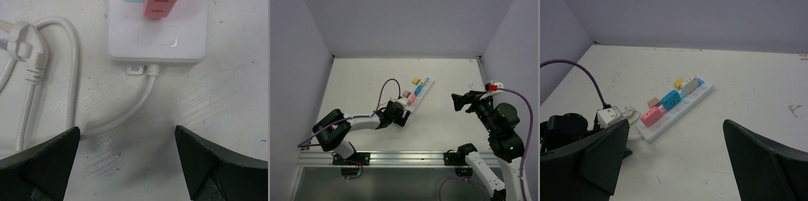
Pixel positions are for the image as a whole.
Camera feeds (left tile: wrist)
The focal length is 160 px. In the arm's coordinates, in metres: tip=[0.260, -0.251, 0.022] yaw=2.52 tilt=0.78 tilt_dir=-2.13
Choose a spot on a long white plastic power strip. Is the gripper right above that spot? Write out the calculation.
Long white plastic power strip: at (157, 40)
Spot straight below the gripper: (128, 126)
Gap right in the image ≈ 0.025 m
Gap up in the image ≈ 0.073 m
Image right, in the arm's axes = (cos(yaw), sin(yaw)) = (cos(2.52), sin(2.52)) = (-0.813, 0.582)
Image up, in the arm's axes = (-sin(yaw), cos(yaw)) = (-0.582, -0.813)
Move = gap right × image right + gap up × image up = 0.025 × (-0.813, 0.582) + 0.073 × (-0.582, -0.813) = (-0.063, -0.045) m
New position = tip + move = (0.260, -0.251) + (-0.063, -0.045) = (0.197, -0.296) m
Length of the move = √((-0.063)² + (-0.045)²) = 0.077 m
Lined up (within 0.02 m)? 0.077 ≥ 0.02, so no
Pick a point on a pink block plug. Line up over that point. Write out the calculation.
Pink block plug: at (159, 7)
Spot straight below the gripper: (128, 126)
Gap right in the image ≈ 0.024 m
Gap up in the image ≈ 0.086 m
Image right, in the arm's axes = (cos(yaw), sin(yaw)) = (cos(2.52), sin(2.52)) = (-0.813, 0.582)
Image up, in the arm's axes = (-sin(yaw), cos(yaw)) = (-0.582, -0.813)
Move = gap right × image right + gap up × image up = 0.024 × (-0.813, 0.582) + 0.086 × (-0.582, -0.813) = (-0.070, -0.056) m
New position = tip + move = (0.260, -0.251) + (-0.070, -0.056) = (0.190, -0.307) m
Length of the move = √((-0.070)² + (-0.056)²) = 0.090 m
Lined up already (within 0.02 m)? 0.090 ≥ 0.02, so no
